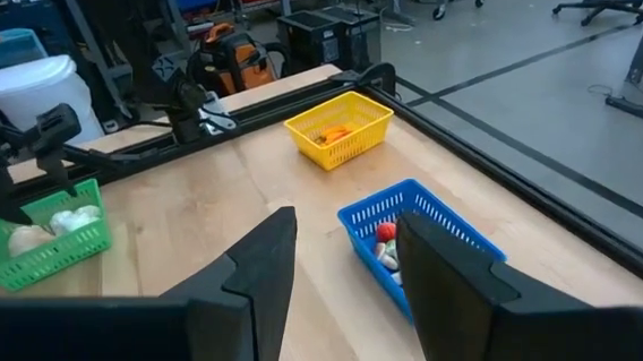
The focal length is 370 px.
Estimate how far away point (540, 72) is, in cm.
250.6
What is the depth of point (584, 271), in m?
0.397
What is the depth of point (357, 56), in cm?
231.8
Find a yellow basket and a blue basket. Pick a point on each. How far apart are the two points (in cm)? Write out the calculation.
Yellow basket: at (351, 111), depth ≈ 68.4 cm
Blue basket: at (406, 196), depth ≈ 47.1 cm
Difference across the image ≈ 14.5 cm
Depth difference = 68.4 − 47.1 = 21.3 cm
Straight-line distance = √(difference across the image² + depth difference²) = √(14.5² + 21.3²) = 25.8 cm
